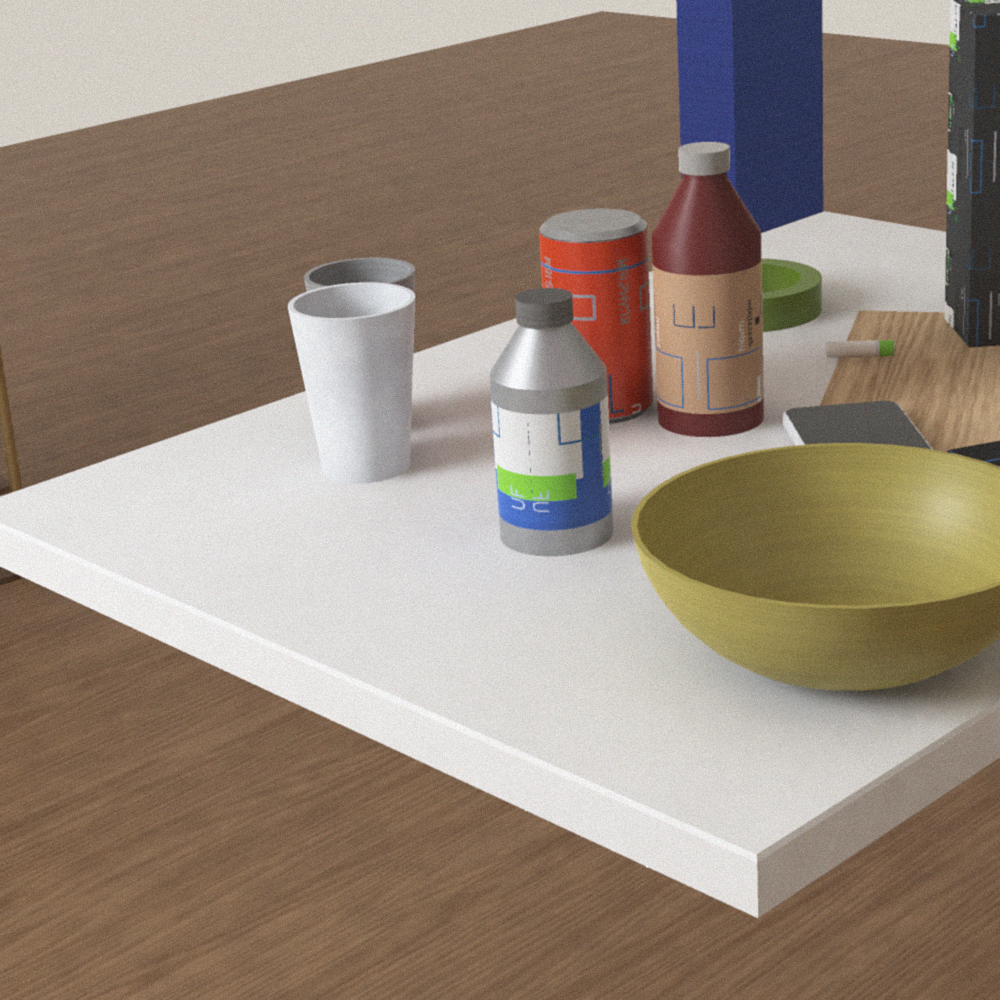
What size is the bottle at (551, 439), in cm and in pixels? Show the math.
Physical span ~ 14.2 cm
Edges: (542, 288), (559, 555)
Span in pixels = sqrt((559 - 542)**2 + (555 - 288)**2) = 268 px
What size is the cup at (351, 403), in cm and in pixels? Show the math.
Physical span ~ 12.0 cm
Edges: (351, 283), (351, 482)
Span in pixels = 482 - 283 = 199 px
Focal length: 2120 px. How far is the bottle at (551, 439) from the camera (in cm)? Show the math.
Depth = focal length * physical span / span in pixels = 2120 * 14.2 / 268 = 112.3 cm
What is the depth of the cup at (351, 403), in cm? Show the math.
Depth = focal length * physical span / span in pixels = 2120 * 12.0 / 199 = 127.8 cm
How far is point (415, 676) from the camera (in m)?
1.007
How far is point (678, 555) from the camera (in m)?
1.030
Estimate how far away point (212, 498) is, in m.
1.239
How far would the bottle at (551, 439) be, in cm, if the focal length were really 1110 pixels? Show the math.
Depth = focal length * physical span / span in pixels = 1110 * 14.2 / 268 = 58.8 cm
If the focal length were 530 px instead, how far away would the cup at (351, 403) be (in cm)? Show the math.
Depth = focal length * physical span / span in pixels = 530 * 12.0 / 199 = 32.0 cm
